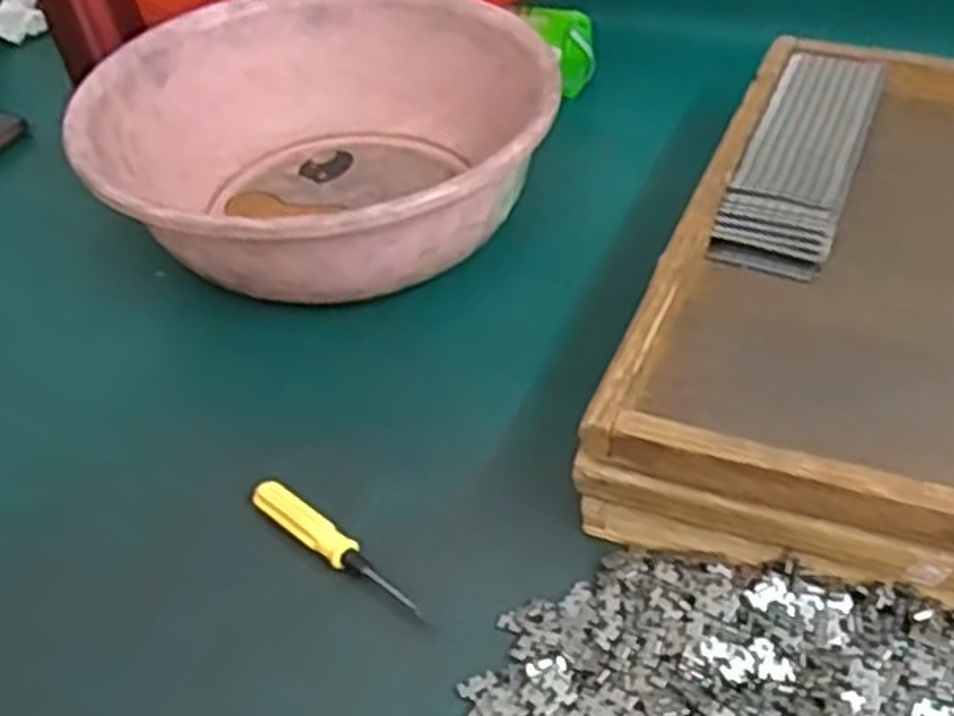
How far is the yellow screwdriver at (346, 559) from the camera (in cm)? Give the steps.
Opposite edges: (255, 486), (422, 618)
Physical span across the line of sight ≈ 10.6 cm
Span in the image = √((422 − 255)² + (618 − 486)²) = 213 px
Focal length ≈ 1000 px
Distance from the camera = focal length × physical span / span in the image = 1000 × 10.6 / 213 = 49.8 cm
